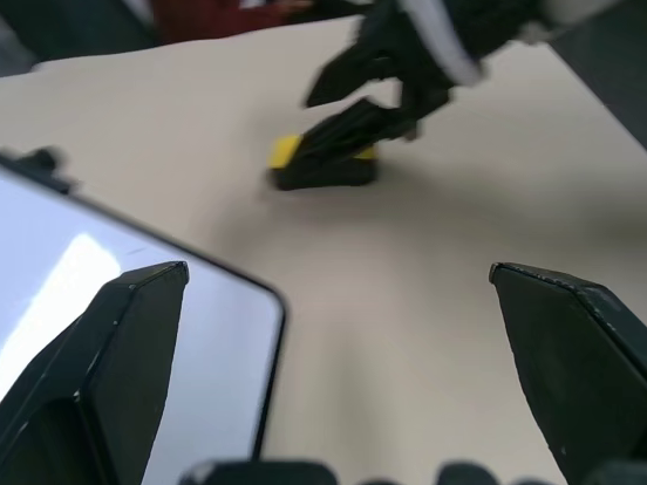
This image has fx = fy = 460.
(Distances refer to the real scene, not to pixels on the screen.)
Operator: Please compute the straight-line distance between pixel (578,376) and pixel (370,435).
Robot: 132 mm
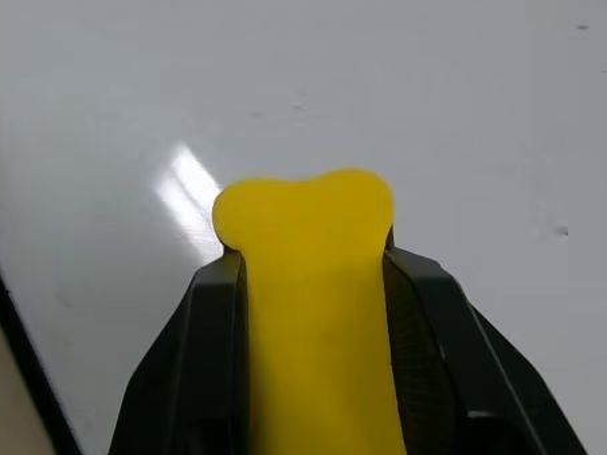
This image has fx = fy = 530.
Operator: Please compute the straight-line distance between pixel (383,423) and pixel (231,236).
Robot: 42 mm
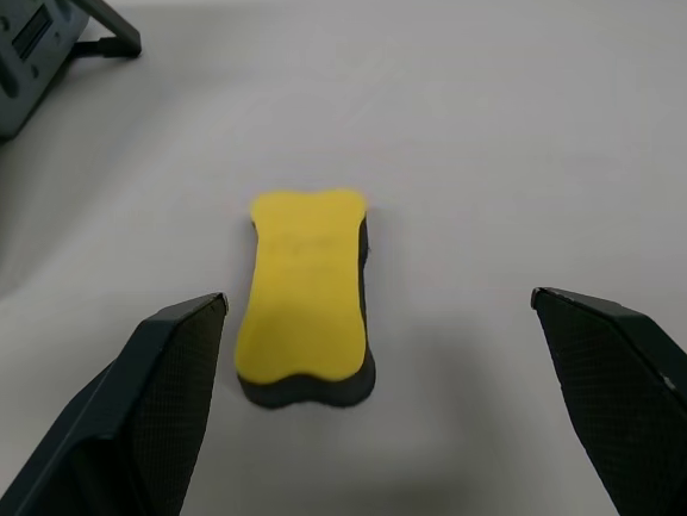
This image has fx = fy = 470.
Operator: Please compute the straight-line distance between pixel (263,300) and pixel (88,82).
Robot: 174 mm
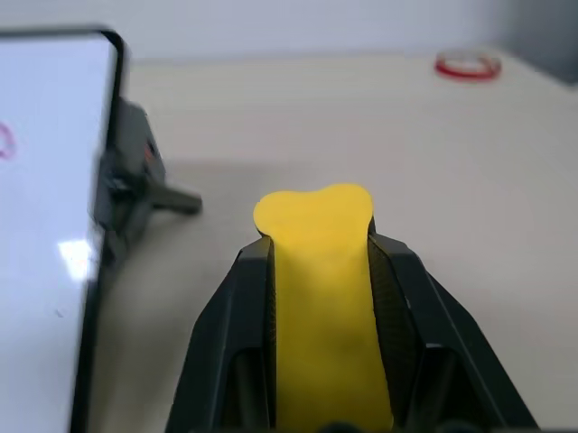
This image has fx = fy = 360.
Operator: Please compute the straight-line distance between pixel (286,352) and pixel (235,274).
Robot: 25 mm
